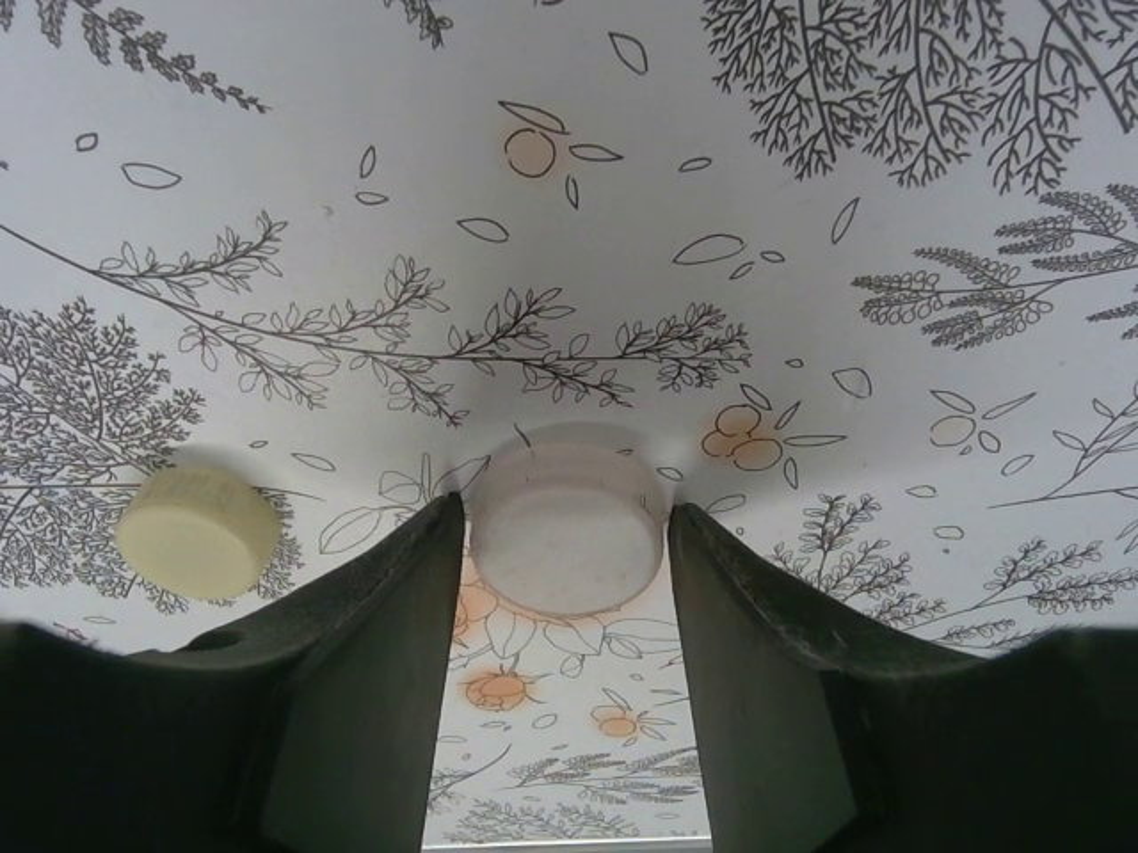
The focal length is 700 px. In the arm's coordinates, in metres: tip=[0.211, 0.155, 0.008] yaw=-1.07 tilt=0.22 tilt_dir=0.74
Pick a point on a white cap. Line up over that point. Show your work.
White cap: pixel (569, 534)
Spot straight below the gripper: (564, 513)
Error right in the image ≈ 0.002 m
Error up in the image ≈ 0.004 m
Image right, in the arm's axes = (cos(yaw), sin(yaw)) = (cos(-1.07), sin(-1.07)) = (0.480, -0.877)
Image up, in the arm's axes = (-sin(yaw), cos(yaw)) = (0.877, 0.480)
Move = error right * image right + error up * image up = 0.002 * (0.480, -0.877) + 0.004 * (0.877, 0.480) = (0.004, 0.000) m
Goal = tip + move = (0.211, 0.155) + (0.004, 0.000) = (0.215, 0.155) m
Distance to move = sqrt(0.004^2 + 0.000^2) = 0.004 m
Already lined up (within 0.02 m)? 0.004 < 0.02, so yes
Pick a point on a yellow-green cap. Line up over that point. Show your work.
Yellow-green cap: pixel (196, 530)
Spot straight below the gripper: (564, 513)
Error right in the image ≈ -0.073 m
Error up in the image ≈ 0.004 m
Image right, in the arm's axes = (cos(yaw), sin(yaw)) = (cos(-1.07), sin(-1.07)) = (0.480, -0.877)
Image up, in the arm's axes = (-sin(yaw), cos(yaw)) = (0.877, 0.480)
Move = error right * image right + error up * image up = -0.073 * (0.480, -0.877) + 0.004 * (0.877, 0.480) = (-0.032, 0.066) m
Goal = tip + move = (0.211, 0.155) + (-0.032, 0.066) = (0.179, 0.221) m
Distance to move = sqrt((-0.032)^2 + 0.066^2) = 0.073 m
Already lined up (within 0.02 m)? 0.073 >= 0.02, so no
